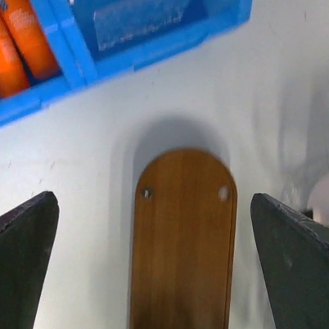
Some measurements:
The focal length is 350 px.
- What is the distance between the brown wooden tray located at [183, 248] and the point at [14, 257], measured point to point? Measure in m. Roughly is fine. Digits only.
= 0.26
- What is the distance between the point at [320, 242] and the point at [303, 105], measured point to point? Measure in m. Roughly is fine. Digits only.
= 0.32
- What is the distance between the point at [39, 170] and the point at [283, 185], measured point to point? Measure in m. Roughly is fine. Digits only.
= 0.26
- What is the distance between the point at [227, 268] and the point at [196, 263], measured point to point? Measure in m. Roughly is fine. Digits only.
= 0.03
